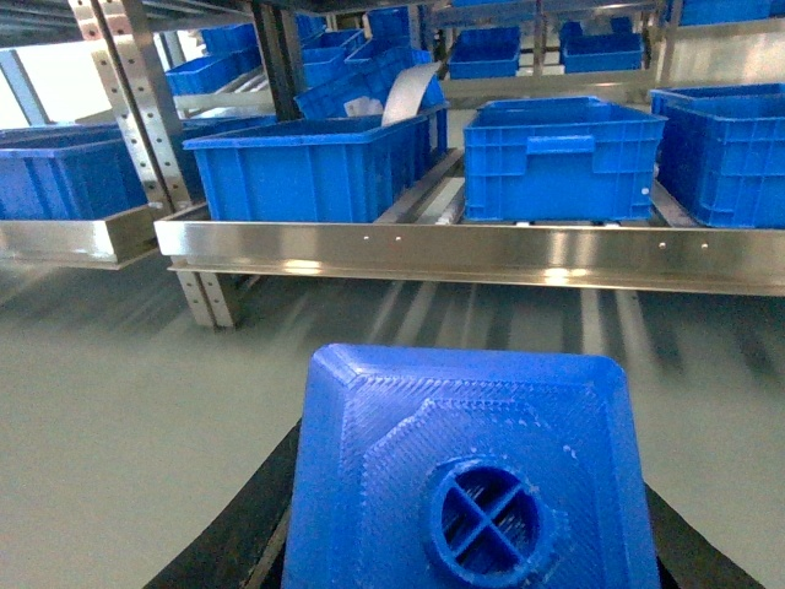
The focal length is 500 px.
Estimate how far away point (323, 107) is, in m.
1.34
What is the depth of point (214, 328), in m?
1.35
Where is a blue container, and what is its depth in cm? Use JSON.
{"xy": [557, 158], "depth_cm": 82.1}
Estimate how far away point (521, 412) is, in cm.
6.6
